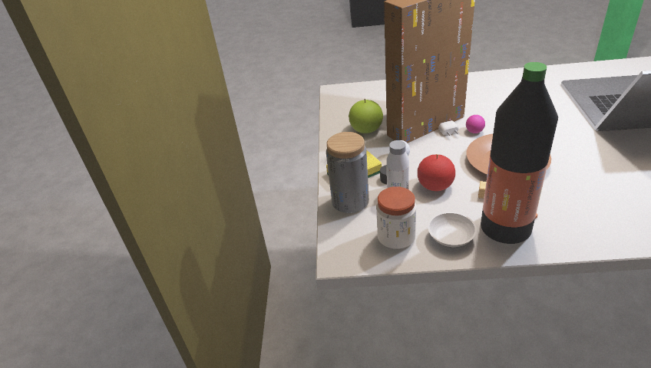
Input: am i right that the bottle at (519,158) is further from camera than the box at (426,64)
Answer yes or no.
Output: No
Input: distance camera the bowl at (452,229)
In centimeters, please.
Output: Approximately 87.9 centimeters
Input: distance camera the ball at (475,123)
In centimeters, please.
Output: Approximately 108.8 centimeters
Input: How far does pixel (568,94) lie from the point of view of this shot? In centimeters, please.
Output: Approximately 120.4 centimeters
